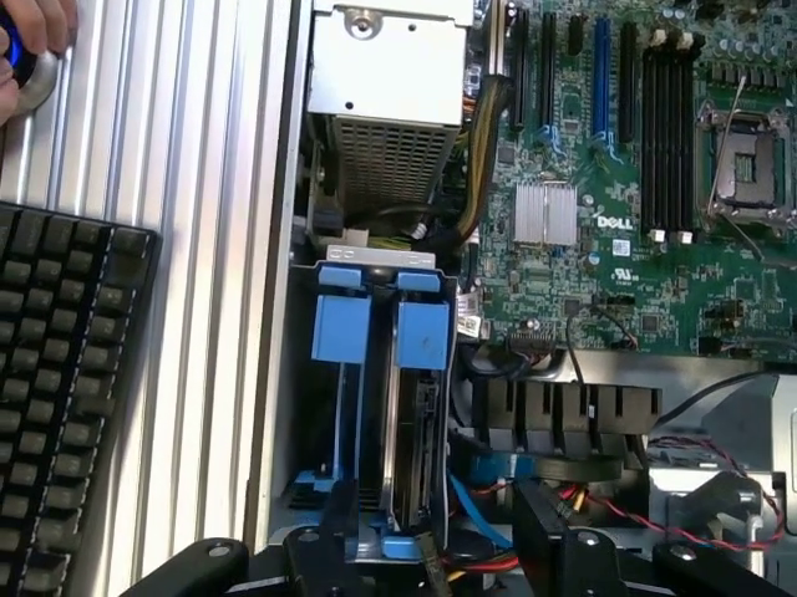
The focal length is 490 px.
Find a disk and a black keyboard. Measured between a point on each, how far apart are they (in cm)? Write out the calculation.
Disk: at (422, 417), depth ≈ 19.8 cm
Black keyboard: at (61, 397), depth ≈ 30.5 cm
Difference in the image plane ≈ 22.2 cm
Depth difference = 30.5 − 19.8 = 10.7 cm
Distance = √(difference in the image plane² + depth difference²) = √(22.2² + 10.7²) = 24.6 cm
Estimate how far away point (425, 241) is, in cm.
27.0
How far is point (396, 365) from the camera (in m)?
0.197
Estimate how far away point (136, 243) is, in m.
0.318
